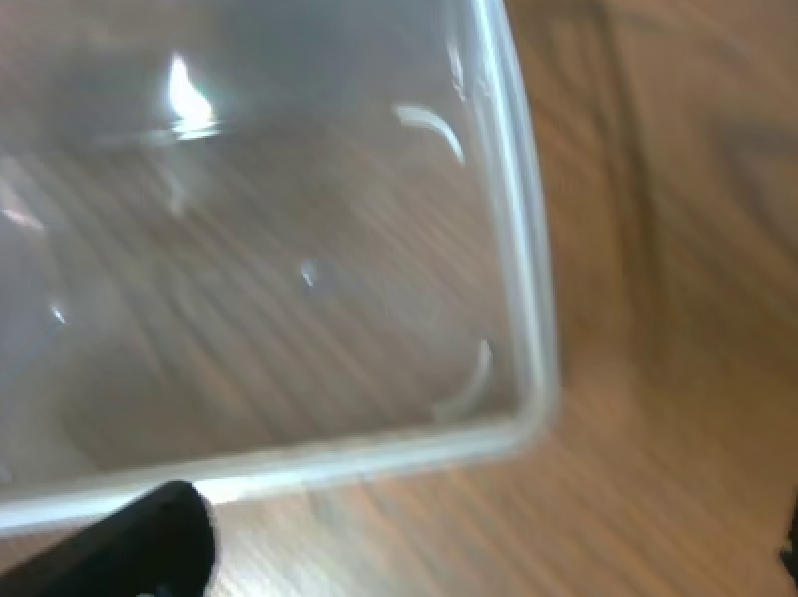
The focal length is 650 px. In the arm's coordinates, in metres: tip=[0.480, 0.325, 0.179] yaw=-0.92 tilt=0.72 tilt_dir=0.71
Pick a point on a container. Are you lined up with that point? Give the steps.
Container: at (201, 271)
Spot straight below the gripper: (510, 504)
Error right in the picture ≈ -0.144 m
Error up in the picture ≈ 0.102 m
Picture right, in the arm's axes = (cos(yaw), sin(yaw)) = (cos(-0.92), sin(-0.92)) = (0.606, -0.796)
Picture up, in the arm's axes = (-sin(yaw), cos(yaw)) = (0.796, 0.606)
Move = error right × picture right + error up × picture up = -0.144 × (0.606, -0.796) + 0.102 × (0.796, 0.606) = (-0.006, 0.176) m
Target = tip + move = (0.480, 0.325) + (-0.006, 0.176) = (0.474, 0.501) m
Distance to move = √((-0.006)² + 0.176²) = 0.176 m
Lined up (within 0.02 m)? 0.176 ≥ 0.02, so no
